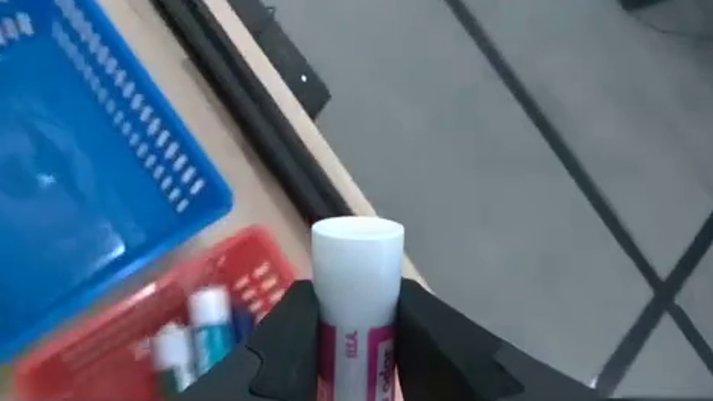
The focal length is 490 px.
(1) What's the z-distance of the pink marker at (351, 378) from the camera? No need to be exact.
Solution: 9 centimetres.
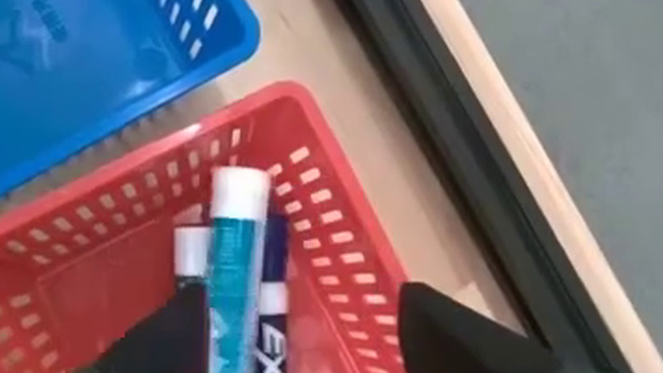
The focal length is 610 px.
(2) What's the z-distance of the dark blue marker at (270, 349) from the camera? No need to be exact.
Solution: 20 centimetres.
